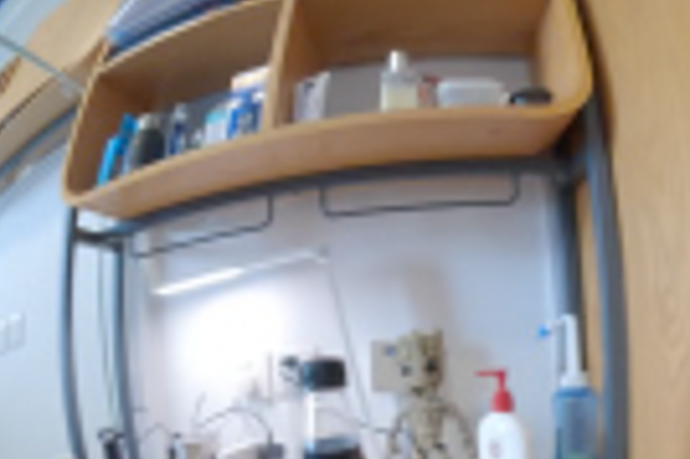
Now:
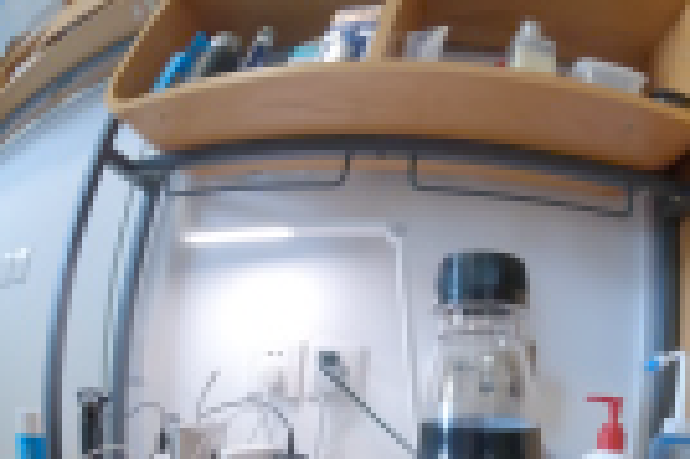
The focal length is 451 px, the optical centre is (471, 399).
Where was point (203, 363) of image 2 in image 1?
[192, 386]
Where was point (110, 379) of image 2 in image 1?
[119, 413]
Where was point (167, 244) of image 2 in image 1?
[142, 295]
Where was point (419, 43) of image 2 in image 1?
[307, 93]
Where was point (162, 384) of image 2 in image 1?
[161, 408]
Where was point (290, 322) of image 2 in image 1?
[254, 338]
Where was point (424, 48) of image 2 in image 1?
[311, 99]
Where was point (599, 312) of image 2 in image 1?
[510, 284]
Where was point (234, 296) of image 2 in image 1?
[205, 325]
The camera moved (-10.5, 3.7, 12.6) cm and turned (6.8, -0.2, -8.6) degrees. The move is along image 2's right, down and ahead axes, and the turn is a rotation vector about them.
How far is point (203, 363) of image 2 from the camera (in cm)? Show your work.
Same point in image 1: (192, 386)
Lens distortion: too large to triangulate
Depth ~ 62.4 cm
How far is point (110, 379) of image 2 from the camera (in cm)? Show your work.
Same point in image 1: (119, 413)
Lens distortion: too large to triangulate
Depth ~ 57.0 cm
